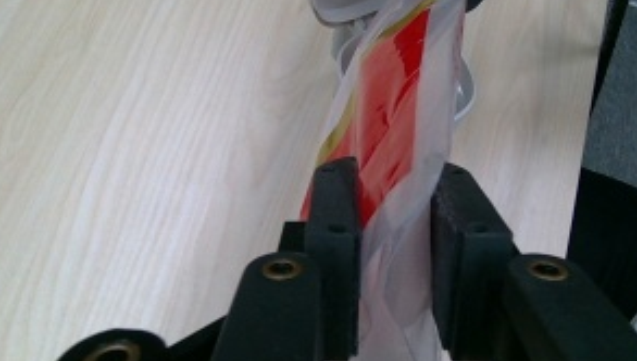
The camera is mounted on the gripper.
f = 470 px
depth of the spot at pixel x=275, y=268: 7.7 centimetres
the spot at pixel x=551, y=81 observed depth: 38.9 centimetres
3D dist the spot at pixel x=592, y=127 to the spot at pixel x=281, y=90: 92.4 centimetres
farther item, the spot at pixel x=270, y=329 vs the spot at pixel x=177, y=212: the spot at pixel x=177, y=212
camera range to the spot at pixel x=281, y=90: 38.8 centimetres
